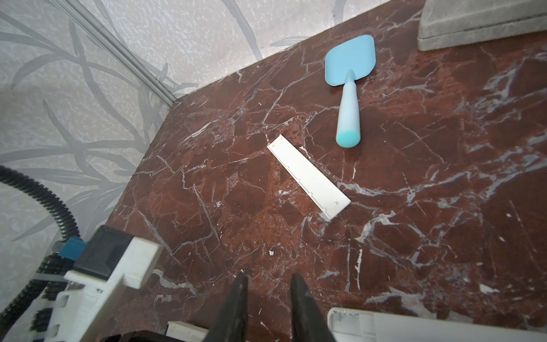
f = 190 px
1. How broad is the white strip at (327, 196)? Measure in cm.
2.9 cm
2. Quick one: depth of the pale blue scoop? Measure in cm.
29.2 cm
